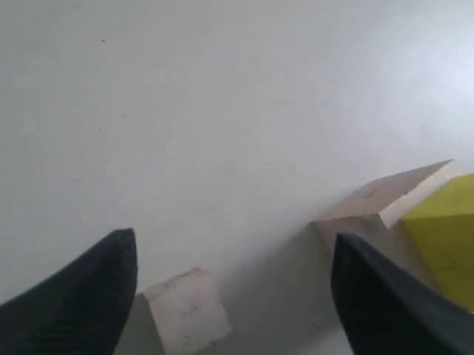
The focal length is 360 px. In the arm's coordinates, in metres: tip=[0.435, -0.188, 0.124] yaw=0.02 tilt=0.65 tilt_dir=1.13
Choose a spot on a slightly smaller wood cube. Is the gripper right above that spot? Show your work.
Slightly smaller wood cube: at (188, 312)
Going straight down, the gripper lands at: (171, 248)
Offset right in the image ~ 0.005 m
Offset up in the image ~ -0.035 m
Image right, in the arm's axes = (cos(yaw), sin(yaw)) = (cos(0.02), sin(0.02)) = (1.000, 0.020)
Image up, in the arm's axes = (-sin(yaw), cos(yaw)) = (-0.020, 1.000)
Move = offset right * image right + offset up * image up = 0.005 * (1.000, 0.020) + (-0.035) * (-0.020, 1.000) = (0.006, -0.035) m
Goal = tip + move = (0.435, -0.188) + (0.006, -0.035) = (0.441, -0.223) m
Length of the move = sqrt(0.006**2 + (-0.035)**2) = 0.036 m
Lined up (within 0.02 m)? 0.036 >= 0.02, so no
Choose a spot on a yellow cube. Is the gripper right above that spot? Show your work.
Yellow cube: at (440, 223)
Going straight down, the gripper lands at: (171, 248)
Offset right in the image ~ 0.127 m
Offset up in the image ~ 0.014 m
Image right, in the arm's axes = (cos(yaw), sin(yaw)) = (cos(0.02), sin(0.02)) = (1.000, 0.020)
Image up, in the arm's axes = (-sin(yaw), cos(yaw)) = (-0.020, 1.000)
Move = offset right * image right + offset up * image up = 0.127 * (1.000, 0.020) + 0.014 * (-0.020, 1.000) = (0.127, 0.017) m
Goal = tip + move = (0.435, -0.188) + (0.127, 0.017) = (0.562, -0.171) m
Length of the move = sqrt(0.127**2 + 0.017**2) = 0.128 m
Lined up (within 0.02 m)? 0.128 >= 0.02, so no
